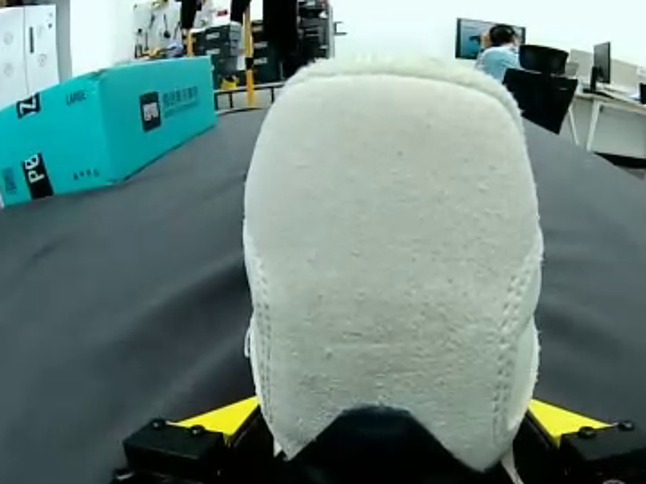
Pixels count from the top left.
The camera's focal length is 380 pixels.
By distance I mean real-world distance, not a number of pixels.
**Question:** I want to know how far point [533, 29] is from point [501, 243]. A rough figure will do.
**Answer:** 361 centimetres.

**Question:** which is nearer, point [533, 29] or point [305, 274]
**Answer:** Point [305, 274].

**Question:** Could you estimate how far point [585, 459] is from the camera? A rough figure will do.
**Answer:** 5 centimetres.

